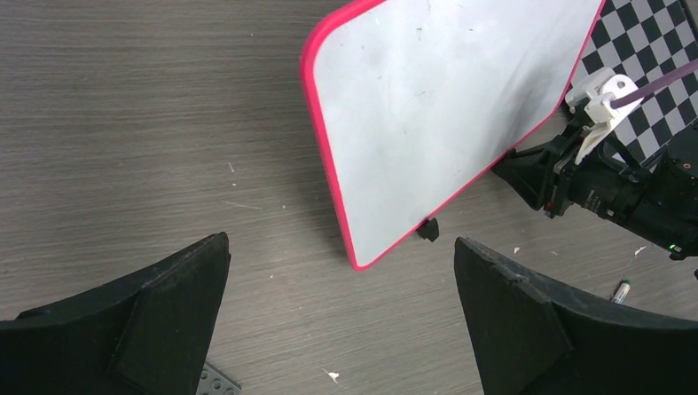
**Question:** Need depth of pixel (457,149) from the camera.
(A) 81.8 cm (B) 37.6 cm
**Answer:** B

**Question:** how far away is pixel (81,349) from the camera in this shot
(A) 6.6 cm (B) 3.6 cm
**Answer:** A

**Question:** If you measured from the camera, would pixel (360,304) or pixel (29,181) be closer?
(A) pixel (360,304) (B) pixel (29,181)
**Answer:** B

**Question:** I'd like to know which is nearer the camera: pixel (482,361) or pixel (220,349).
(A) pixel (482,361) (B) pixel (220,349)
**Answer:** A

